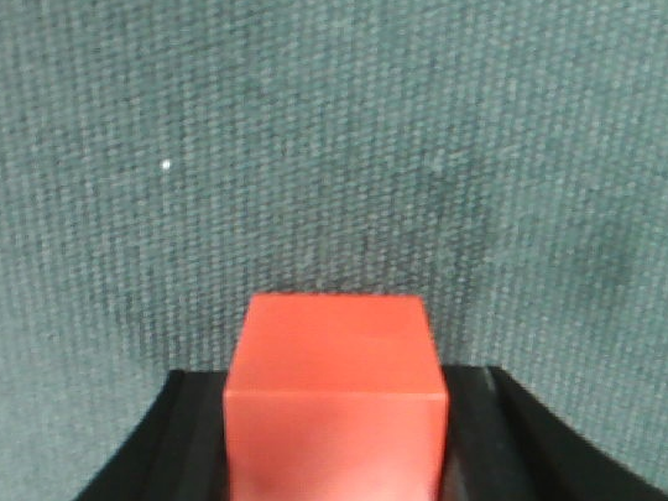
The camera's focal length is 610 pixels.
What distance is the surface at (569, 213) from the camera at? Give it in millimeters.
124 millimeters.
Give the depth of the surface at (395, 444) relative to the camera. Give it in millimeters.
95 millimeters.
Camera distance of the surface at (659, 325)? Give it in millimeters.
131 millimeters.
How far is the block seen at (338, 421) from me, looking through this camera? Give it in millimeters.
93 millimeters.
